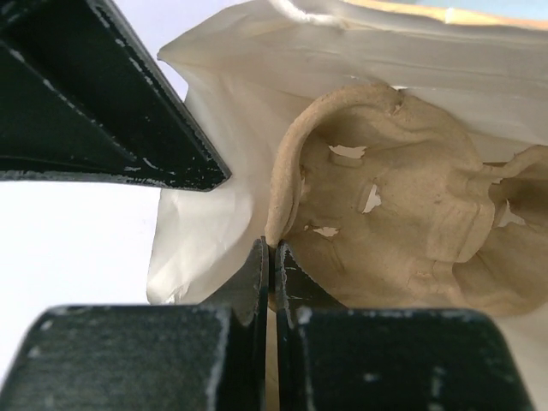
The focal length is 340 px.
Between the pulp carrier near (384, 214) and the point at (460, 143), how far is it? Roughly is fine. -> About 49 mm
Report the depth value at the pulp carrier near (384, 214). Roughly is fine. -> About 174 mm
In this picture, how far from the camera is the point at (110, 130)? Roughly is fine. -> About 106 mm
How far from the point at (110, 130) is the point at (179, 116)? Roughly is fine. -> About 23 mm
